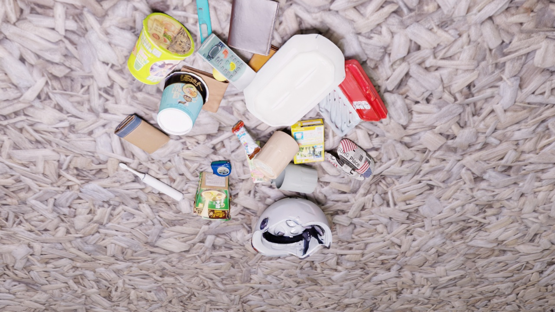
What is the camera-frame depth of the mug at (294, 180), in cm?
118.5
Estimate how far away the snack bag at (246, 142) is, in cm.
104.5
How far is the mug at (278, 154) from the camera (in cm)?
107.5
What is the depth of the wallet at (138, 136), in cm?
104.4
